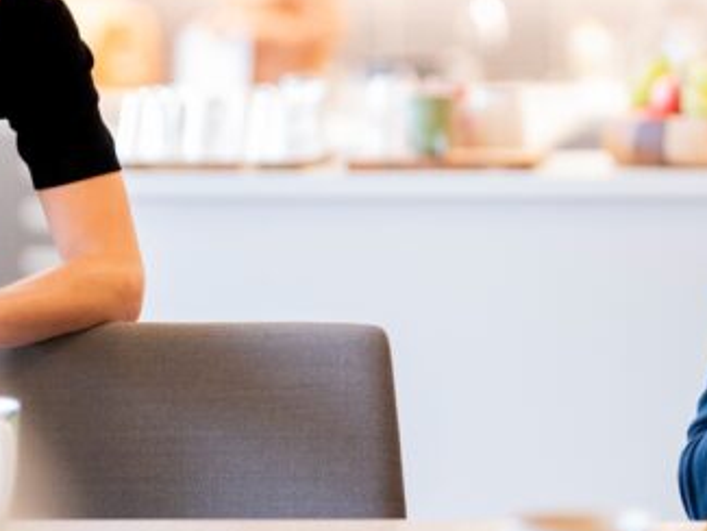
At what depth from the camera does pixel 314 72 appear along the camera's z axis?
564cm

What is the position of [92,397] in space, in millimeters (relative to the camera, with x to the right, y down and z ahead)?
(-232, 117, 1879)

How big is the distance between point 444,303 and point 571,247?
229mm

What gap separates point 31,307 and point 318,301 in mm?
1579

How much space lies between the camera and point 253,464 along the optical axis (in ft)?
6.07

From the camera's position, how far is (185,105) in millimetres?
3607

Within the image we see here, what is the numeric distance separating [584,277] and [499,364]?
200 millimetres

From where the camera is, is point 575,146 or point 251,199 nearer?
point 251,199

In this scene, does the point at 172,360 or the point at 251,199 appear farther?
the point at 251,199

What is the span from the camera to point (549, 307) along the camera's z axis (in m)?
3.37

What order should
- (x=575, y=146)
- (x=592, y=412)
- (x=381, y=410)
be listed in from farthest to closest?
(x=575, y=146) > (x=592, y=412) > (x=381, y=410)

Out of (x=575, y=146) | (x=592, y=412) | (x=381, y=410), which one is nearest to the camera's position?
(x=381, y=410)

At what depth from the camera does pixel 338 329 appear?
1854mm

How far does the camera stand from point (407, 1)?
7.58 m

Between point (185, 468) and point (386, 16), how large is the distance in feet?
19.2

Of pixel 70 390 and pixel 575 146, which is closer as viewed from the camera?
pixel 70 390

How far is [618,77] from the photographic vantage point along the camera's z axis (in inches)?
284

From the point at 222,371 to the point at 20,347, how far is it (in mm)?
191

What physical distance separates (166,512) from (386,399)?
220 millimetres

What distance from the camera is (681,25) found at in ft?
24.3

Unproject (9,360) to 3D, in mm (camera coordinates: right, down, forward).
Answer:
(-309, 84, 1900)

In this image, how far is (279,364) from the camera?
6.08 feet

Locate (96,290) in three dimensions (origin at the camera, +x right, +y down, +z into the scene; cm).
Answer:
(-24, 2, 194)
